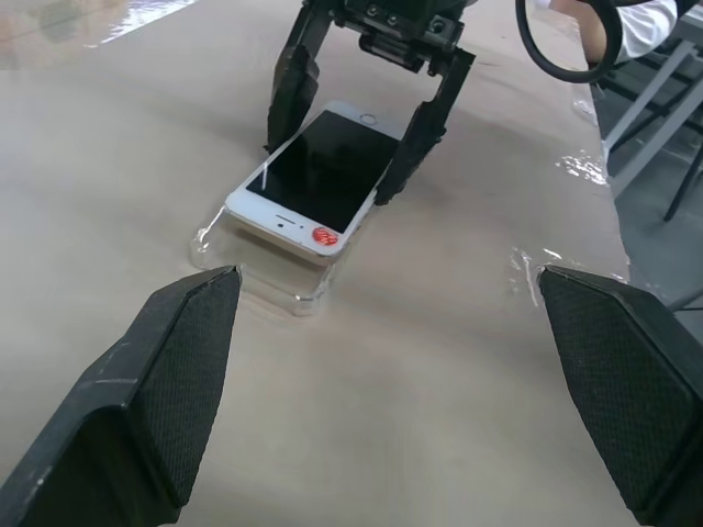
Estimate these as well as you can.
- Tell me by how much point [635, 41] is farther from the camera than point [250, 144]. Use centimeters.
- ~73.9 centimetres
- Range to point [566, 304] (centimeters)?
- ~8.7 centimetres
- does point [264, 271] exceed 8 centimetres in distance from the camera
- yes
- how far away is point [222, 177] from the camera in this shot
Use centimeters.
- ~20.5 centimetres
- Is the camera more than 31 centimetres away from point [218, 160]?
- no
- Between point [222, 177] and point [371, 163], how far is it (centimeters)?
- ~7.5 centimetres
- What depth would a depth sensor at the camera report for point [371, 163] (centimeters)?
- ~22.4 centimetres
